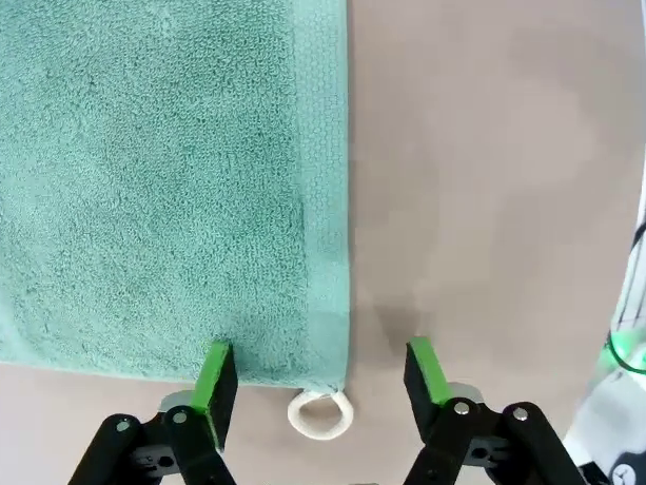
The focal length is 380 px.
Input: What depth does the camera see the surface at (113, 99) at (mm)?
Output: Around 116 mm.
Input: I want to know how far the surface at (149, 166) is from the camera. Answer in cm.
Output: Around 12.5 cm.
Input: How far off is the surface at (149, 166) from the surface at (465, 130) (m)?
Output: Around 0.112 m.
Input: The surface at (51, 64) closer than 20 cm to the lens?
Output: Yes.
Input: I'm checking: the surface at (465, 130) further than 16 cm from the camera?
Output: No.
